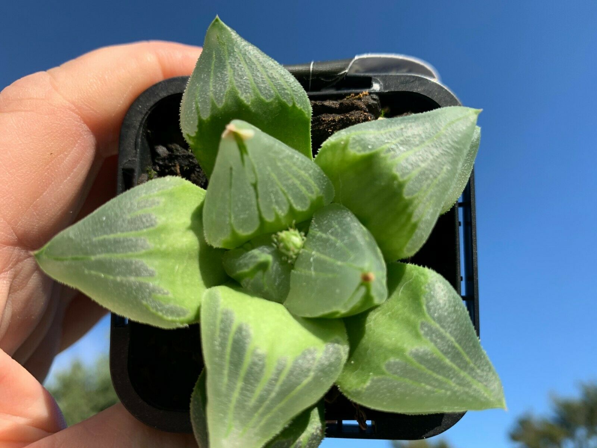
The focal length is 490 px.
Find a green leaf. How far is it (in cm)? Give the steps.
Position in the image: (140, 254)
Opposite edges: (36, 259), (221, 250)
Size in pixels = sqrt((221 - 36)^2 + (259 - 250)^2) = 185 px
True size ≈ 2.8 cm
Distance = focal length * true size / size in pixels = 490 * 2.8 / 185 = 7.4 cm
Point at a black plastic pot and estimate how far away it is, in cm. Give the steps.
Position in the image: (178, 354)
Opposite edges: (122, 398), (459, 103)
Size in pixels = sqrt((459 - 122)^2 + (398 - 103)^2) = 448 px
True size ≈ 10.1 cm
Distance = focal length * true size / size in pixels = 490 * 10.1 / 448 = 11.0 cm
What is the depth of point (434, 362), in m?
0.074
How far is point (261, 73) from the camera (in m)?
0.082
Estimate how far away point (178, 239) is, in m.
0.079
